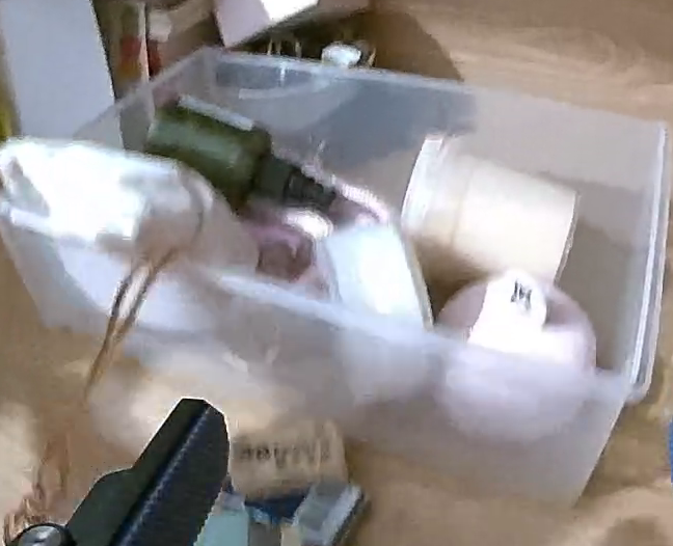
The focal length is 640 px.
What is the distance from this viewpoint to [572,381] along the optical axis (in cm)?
16.0

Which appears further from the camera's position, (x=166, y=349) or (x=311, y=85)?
(x=311, y=85)

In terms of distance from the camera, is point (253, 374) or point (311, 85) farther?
point (311, 85)

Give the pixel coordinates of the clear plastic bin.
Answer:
(622, 215)

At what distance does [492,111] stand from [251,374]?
0.541 feet

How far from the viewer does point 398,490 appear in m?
0.221

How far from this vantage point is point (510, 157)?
305mm

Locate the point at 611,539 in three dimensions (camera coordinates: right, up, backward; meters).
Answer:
(0.091, -0.094, -0.194)

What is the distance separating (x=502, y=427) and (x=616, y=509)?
61 mm

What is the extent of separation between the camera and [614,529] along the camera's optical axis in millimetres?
196

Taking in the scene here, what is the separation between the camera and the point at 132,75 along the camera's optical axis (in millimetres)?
378

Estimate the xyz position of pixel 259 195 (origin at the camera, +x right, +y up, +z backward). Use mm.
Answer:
(-36, 36, -297)

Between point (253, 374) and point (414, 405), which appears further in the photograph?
point (253, 374)

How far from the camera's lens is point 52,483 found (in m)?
0.232

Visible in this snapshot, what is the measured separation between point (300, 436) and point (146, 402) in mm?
78

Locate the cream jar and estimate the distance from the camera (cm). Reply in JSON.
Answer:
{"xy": [491, 208], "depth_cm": 24.7}

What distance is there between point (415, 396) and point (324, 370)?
0.033 meters

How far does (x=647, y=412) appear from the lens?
0.231 meters

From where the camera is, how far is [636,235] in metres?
0.297
